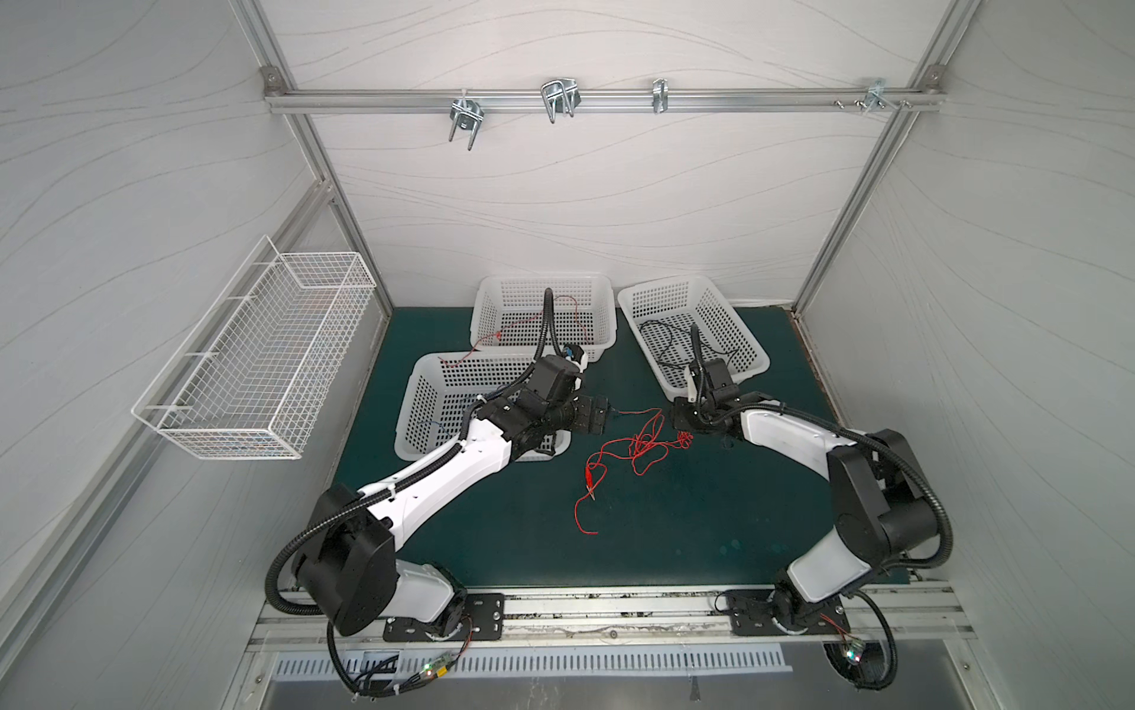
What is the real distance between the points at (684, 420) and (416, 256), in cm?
79.5
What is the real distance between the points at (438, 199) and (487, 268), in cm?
23.6
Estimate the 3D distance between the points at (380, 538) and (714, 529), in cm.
66.6
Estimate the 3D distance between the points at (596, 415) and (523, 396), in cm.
16.4
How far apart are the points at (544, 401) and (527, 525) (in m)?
0.370
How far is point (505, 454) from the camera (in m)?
0.557
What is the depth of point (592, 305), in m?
1.233
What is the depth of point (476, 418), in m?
0.571
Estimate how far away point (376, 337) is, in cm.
122.0
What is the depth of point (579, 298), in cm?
122.0
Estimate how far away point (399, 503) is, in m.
0.448
